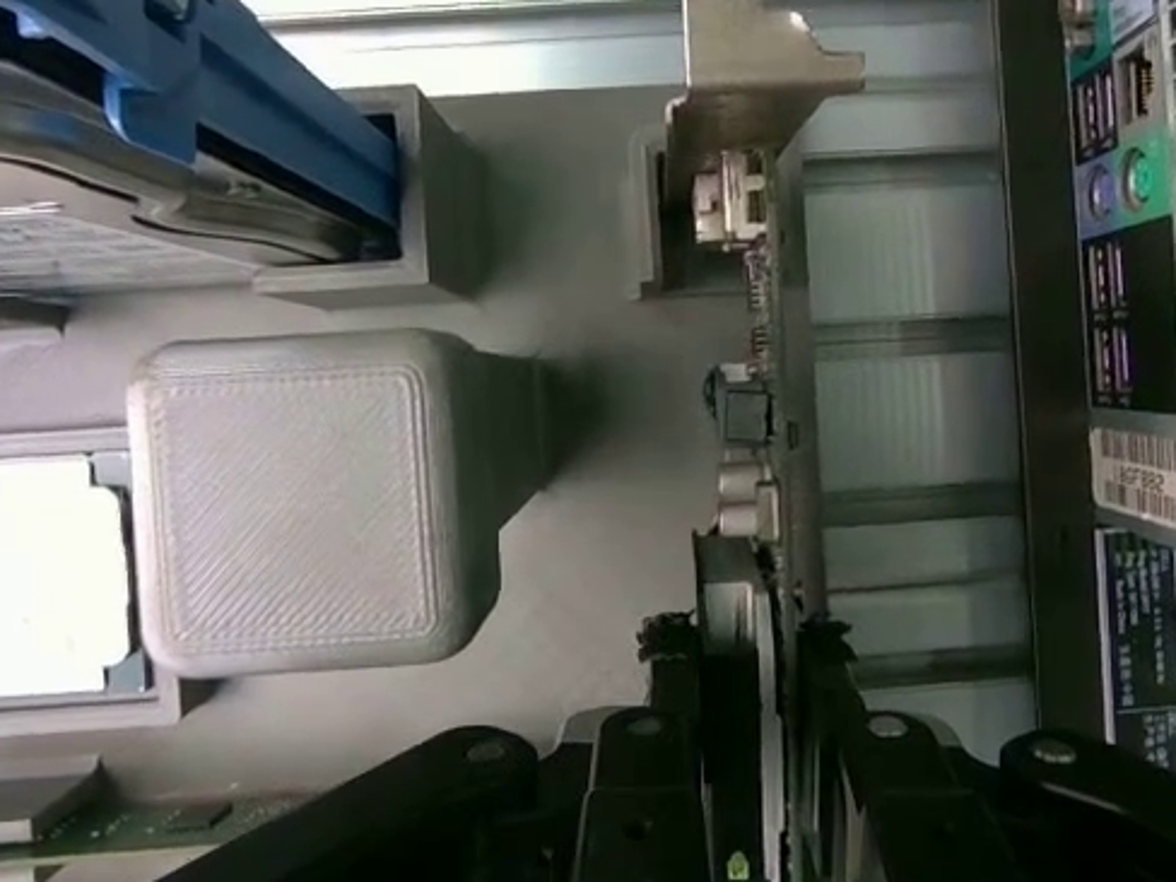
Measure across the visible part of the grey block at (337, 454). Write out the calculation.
True span ≈ 2.8 cm
Endpoints: (331, 336), (350, 666)
Span in pixels = √((350 - 331)² + (666 - 336)²) = 331 px
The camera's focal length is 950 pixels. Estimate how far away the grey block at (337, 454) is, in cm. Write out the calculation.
Distance from the camera = focal length × true span / span in pixels = 950 × 2.8 / 331 = 8.0 cm
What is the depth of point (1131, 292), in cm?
19.0
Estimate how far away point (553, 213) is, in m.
0.220
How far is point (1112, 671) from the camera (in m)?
0.213
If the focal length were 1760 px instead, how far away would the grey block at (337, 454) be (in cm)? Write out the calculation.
Distance from the camera = focal length × true span / span in pixels = 1760 × 2.8 / 331 = 14.9 cm
